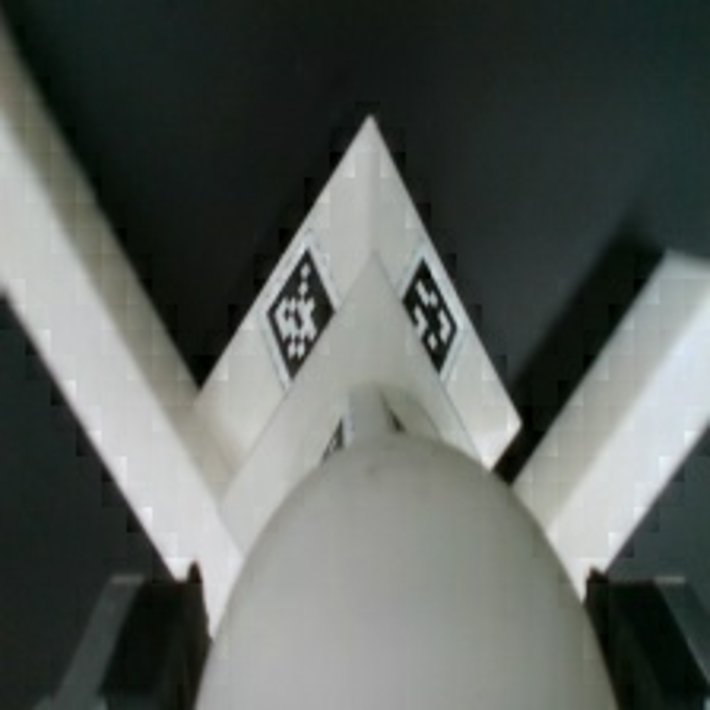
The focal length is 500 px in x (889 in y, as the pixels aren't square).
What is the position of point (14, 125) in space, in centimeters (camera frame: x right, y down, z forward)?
(-10.4, -3.8, 15.1)

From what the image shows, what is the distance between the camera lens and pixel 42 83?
6.96 inches

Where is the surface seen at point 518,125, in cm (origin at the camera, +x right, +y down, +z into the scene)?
(5.8, -4.6, 18.4)

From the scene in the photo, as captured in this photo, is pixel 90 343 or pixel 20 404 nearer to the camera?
pixel 90 343

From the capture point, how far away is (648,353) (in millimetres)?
173

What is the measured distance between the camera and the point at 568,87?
0.601 ft

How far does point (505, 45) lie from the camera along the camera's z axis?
0.593ft

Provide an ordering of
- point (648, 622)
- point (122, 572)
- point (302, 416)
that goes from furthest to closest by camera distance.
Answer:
point (122, 572) → point (302, 416) → point (648, 622)

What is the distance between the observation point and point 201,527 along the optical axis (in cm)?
16.7

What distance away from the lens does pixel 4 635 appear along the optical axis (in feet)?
0.652

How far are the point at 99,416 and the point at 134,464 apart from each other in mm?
14

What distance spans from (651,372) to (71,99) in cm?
20.6

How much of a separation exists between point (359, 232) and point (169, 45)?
3.01 inches

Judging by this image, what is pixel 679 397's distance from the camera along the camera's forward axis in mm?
165

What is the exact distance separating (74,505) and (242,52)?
0.117m

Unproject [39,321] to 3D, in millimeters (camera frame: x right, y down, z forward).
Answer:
(-99, -5, 156)

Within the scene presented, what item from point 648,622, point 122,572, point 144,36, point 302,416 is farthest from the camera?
point 122,572

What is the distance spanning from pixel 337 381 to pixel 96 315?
76 millimetres

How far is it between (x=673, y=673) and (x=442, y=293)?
11.7 cm

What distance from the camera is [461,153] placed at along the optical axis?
0.184 m

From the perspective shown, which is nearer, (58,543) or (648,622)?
(648,622)

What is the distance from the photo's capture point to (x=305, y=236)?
17.9 cm

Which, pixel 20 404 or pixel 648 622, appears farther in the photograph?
pixel 20 404
